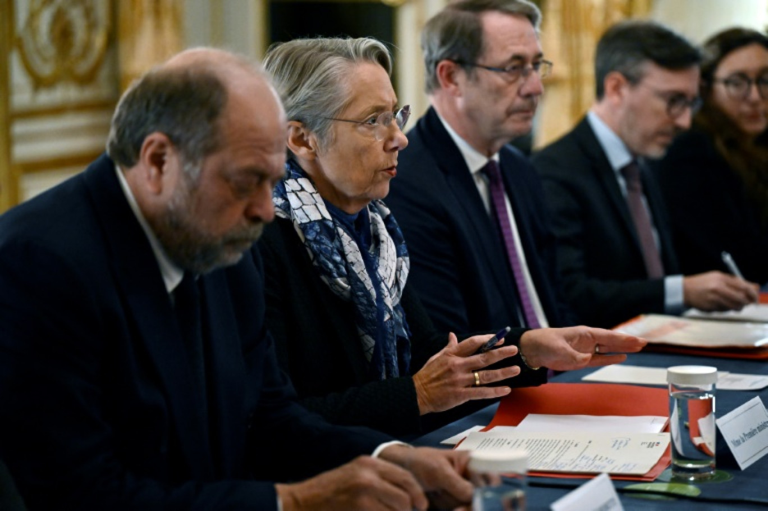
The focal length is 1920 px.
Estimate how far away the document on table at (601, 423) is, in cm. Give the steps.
Endpoints: (519, 423), (666, 425)
Real size: about 31.6 cm
Apparent size = sqrt((666 - 519)^2 + (425 - 423)^2) = 147 px
Depth = focal length * real size / apparent size = 1920 * 31.6 / 147 = 412.7 cm
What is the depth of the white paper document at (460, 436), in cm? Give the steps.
Endpoints: (443, 444), (484, 426)
Real size: about 9.5 cm
Apparent size = sqrt((484 - 443)^2 + (444 - 426)^2) = 45 px
Depth = focal length * real size / apparent size = 1920 * 9.5 / 45 = 405.3 cm
